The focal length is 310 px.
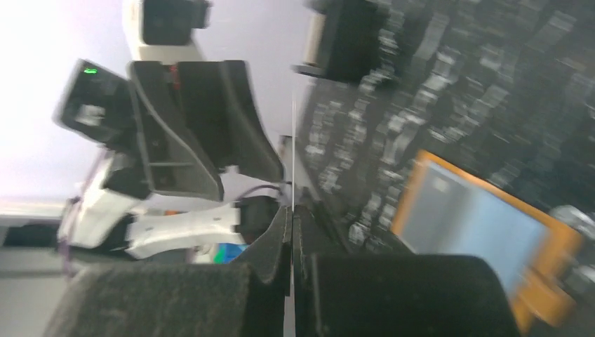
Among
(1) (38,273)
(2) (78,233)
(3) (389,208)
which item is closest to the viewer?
(3) (389,208)

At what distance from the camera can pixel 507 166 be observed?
24.6cm

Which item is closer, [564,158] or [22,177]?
[564,158]

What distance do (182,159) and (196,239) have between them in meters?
0.334

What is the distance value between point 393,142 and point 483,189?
0.492 feet

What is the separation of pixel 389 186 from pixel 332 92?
26.2cm

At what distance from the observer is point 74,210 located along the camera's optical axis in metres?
0.440

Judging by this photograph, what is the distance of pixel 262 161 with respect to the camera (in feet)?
0.765

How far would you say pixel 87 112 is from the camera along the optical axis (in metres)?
0.277

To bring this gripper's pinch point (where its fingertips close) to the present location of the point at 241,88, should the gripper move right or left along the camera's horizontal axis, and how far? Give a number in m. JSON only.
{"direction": "left", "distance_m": 0.046}

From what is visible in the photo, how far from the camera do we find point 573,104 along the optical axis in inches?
8.16

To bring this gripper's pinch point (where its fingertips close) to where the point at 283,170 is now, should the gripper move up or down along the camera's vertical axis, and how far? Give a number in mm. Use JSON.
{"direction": "up", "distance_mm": 20}

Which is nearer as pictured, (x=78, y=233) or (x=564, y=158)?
(x=564, y=158)

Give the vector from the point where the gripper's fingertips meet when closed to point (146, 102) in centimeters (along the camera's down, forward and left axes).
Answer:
(-6.8, 6.3, 10.4)

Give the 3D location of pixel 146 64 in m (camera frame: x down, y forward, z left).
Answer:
(-0.078, 0.220, 0.110)

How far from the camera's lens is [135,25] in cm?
24.0

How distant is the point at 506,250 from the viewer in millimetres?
224

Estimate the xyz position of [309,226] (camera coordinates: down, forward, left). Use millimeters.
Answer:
(19, 108, -4)

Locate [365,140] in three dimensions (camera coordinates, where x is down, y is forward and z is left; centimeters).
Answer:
(-4.6, 45.2, -10.0)

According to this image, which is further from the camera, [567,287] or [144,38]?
[144,38]

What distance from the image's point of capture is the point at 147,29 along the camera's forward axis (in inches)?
9.29

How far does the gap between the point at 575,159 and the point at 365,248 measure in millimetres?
263

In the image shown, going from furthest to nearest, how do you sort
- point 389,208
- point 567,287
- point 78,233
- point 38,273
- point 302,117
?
point 38,273 > point 302,117 > point 78,233 > point 389,208 > point 567,287

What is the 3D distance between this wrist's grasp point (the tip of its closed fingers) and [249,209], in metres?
0.394

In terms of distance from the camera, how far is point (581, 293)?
19.3cm

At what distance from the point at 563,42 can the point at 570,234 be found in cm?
13.6

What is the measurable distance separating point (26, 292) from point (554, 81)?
3276 millimetres
